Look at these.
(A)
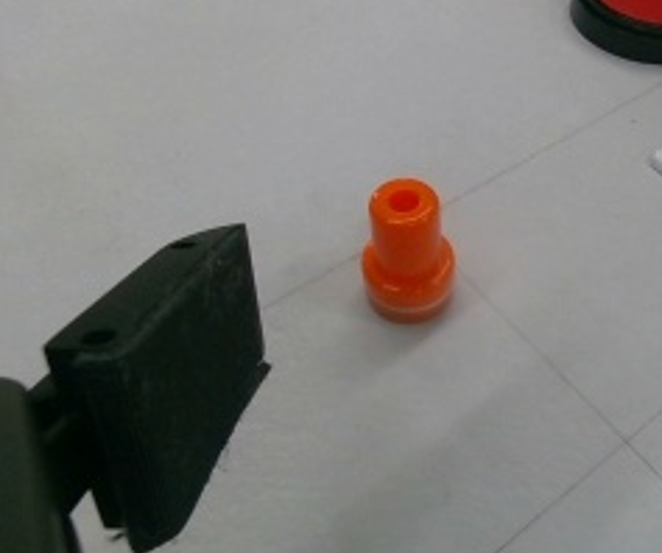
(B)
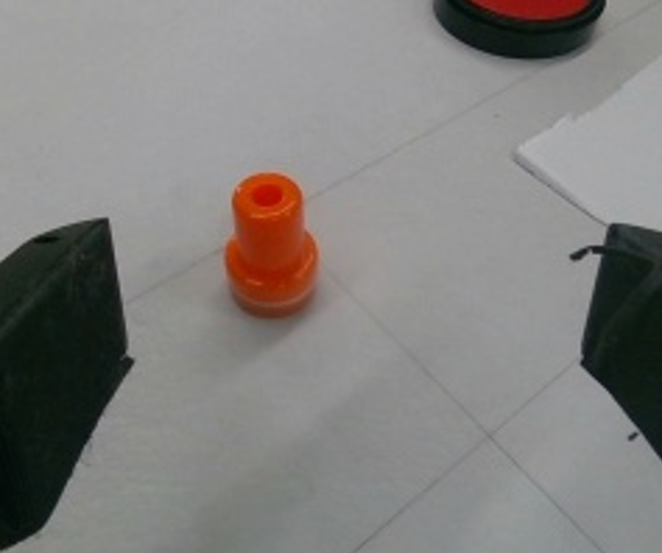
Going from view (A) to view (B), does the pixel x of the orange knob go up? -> no
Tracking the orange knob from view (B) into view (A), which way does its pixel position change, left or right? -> right
